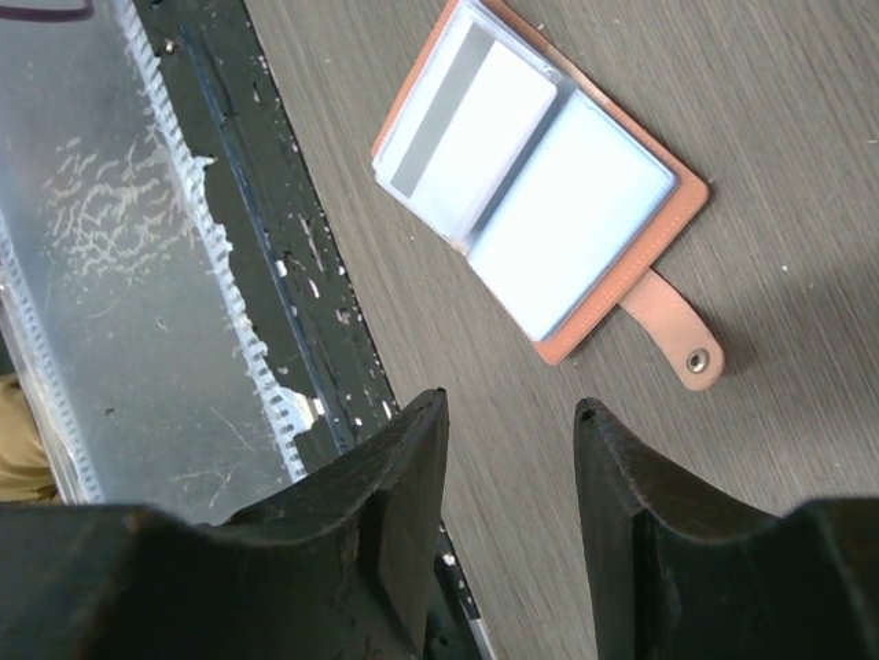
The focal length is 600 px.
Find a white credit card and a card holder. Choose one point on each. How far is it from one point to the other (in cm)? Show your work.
White credit card: at (585, 195), depth ≈ 25.3 cm
Card holder: at (558, 316), depth ≈ 26.8 cm
Difference across the image ≈ 5.2 cm
Depth difference = 26.8 - 25.3 = 1.5 cm
Total distance = √(difference across the image² + depth difference²) = √(5.2² + 1.5²) = 5.4 cm
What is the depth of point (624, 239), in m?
0.25
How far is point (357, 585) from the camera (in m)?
0.07
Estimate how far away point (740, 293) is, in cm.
23.7
